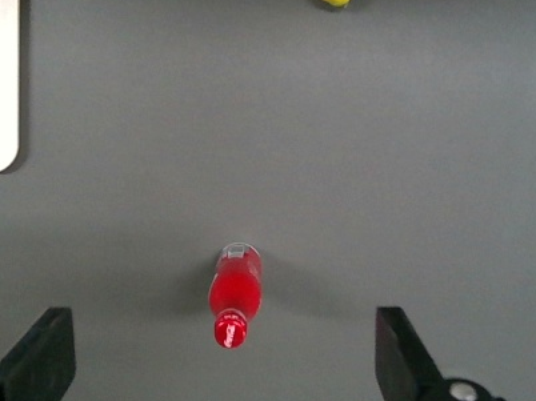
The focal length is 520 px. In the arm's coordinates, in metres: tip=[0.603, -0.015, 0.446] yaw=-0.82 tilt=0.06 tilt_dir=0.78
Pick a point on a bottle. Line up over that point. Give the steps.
Bottle: pixel (234, 293)
Spot straight below the gripper: (246, 159)
Offset right in the picture ~ -0.012 m
Offset up in the picture ~ -0.114 m
Picture right, in the arm's axes = (cos(yaw), sin(yaw)) = (cos(-0.82), sin(-0.82)) = (0.682, -0.731)
Picture up, in the arm's axes = (-sin(yaw), cos(yaw)) = (0.731, 0.682)
Move = offset right * picture right + offset up * picture up = -0.012 * (0.682, -0.731) + (-0.114) * (0.731, 0.682) = (-0.092, -0.069) m
Target = tip + move = (0.603, -0.015) + (-0.092, -0.069) = (0.511, -0.084) m
Length of the move = sqrt((-0.092)**2 + (-0.069)**2) = 0.115 m
Lined up before moving (within 0.02 m)? 0.115 >= 0.02, so no
